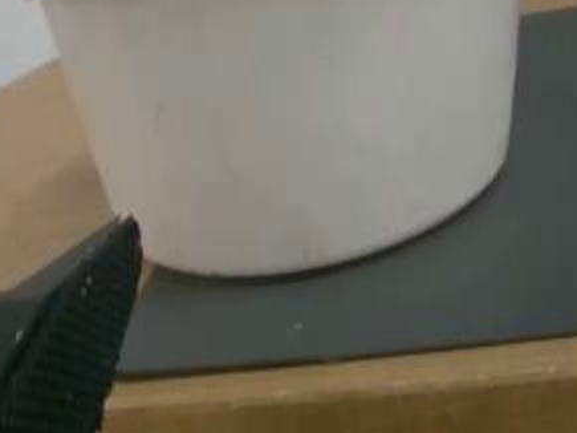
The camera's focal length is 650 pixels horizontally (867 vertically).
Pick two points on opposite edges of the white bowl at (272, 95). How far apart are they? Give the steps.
True size ≈ 17.2 cm
Opposite edges: (87, 136), (516, 42)
Size in pixels = sqrt((516 - 87)^2 + (136 - 42)^2) = 439 px
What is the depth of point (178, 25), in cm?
21.1
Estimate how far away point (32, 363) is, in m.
0.083
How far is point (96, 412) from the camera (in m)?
0.101
